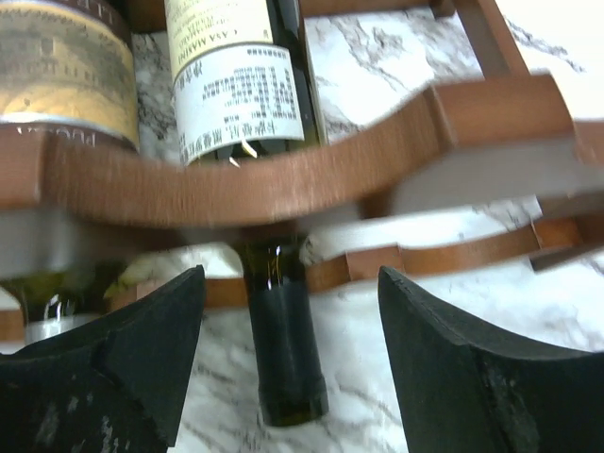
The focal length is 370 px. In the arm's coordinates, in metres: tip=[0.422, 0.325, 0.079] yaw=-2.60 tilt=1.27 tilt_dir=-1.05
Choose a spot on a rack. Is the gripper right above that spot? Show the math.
Rack: pixel (444, 151)
Where the gripper would land: (290, 277)
Gap right in the image ≈ 0.026 m
Gap up in the image ≈ -0.001 m
Image right, in the arm's axes = (cos(yaw), sin(yaw)) = (cos(-2.60), sin(-2.60)) = (-0.857, -0.516)
Image up, in the arm's axes = (-sin(yaw), cos(yaw)) = (0.516, -0.857)
Move = gap right × image right + gap up × image up = 0.026 × (-0.857, -0.516) + (-0.001) × (0.516, -0.857) = (-0.023, -0.013) m
Target = tip + move = (0.422, 0.325) + (-0.023, -0.013) = (0.399, 0.312) m
Length of the move = √((-0.023)² + (-0.013)²) = 0.026 m
Lined up (within 0.02 m)? 0.026 ≥ 0.02, so no
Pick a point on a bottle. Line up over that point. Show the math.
Bottle: pixel (246, 99)
Where the gripper would land: (290, 277)
Gap right in the image ≈ -0.020 m
Gap up in the image ≈ 0.070 m
Image right, in the arm's axes = (cos(yaw), sin(yaw)) = (cos(-2.60), sin(-2.60)) = (-0.857, -0.516)
Image up, in the arm's axes = (-sin(yaw), cos(yaw)) = (0.516, -0.857)
Move = gap right × image right + gap up × image up = -0.020 × (-0.857, -0.516) + 0.070 × (0.516, -0.857) = (0.053, -0.050) m
Target = tip + move = (0.422, 0.325) + (0.053, -0.050) = (0.475, 0.275) m
Length of the move = √(0.053² + (-0.050)²) = 0.073 m
Lined up already (within 0.02 m)? 0.073 ≥ 0.02, so no
